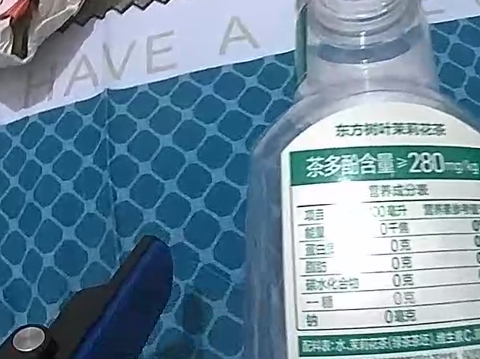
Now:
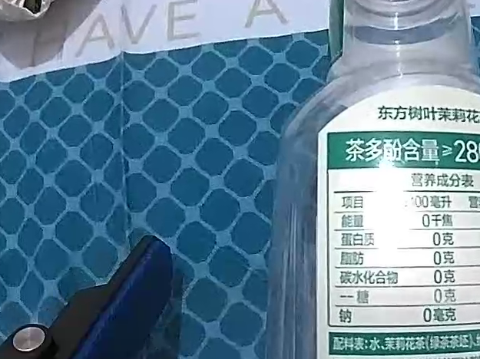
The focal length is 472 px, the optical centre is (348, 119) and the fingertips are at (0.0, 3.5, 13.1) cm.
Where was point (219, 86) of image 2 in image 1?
[196, 113]
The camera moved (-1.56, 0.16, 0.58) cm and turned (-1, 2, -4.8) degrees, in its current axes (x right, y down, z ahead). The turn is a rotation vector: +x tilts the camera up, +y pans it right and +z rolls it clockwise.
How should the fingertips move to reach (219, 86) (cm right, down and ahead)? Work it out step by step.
Match in image 1: (196, 113)
Lens distortion: small
With the camera's turn undone = (196, 113) rotated by (1, -2, 4.8) degrees = (179, 91)
Disparity in x = 179 − 219 = -40 px
Pixels from centre = 179 − 348 = -169 px
Depth = (focal length × move right − pixels from centre × move ahead) / disparity = (472 × (-1.56) − (-169) × 0.58) / (-40) = (-736.32 − (-98.02)) / (-40) = -638.3 / (-40) = 16.0 cm
Right of the camera ≈ -4.5 cm
Down from the camera ≈ -1.1 cm
From the fingertips = (right, down, depth) − fingertips = (-4.5, -1.1, 16.0) − (0.0, 3.5, 13.1) = (-4.5, -4.6, 2.9) cm
Between the fingers? no
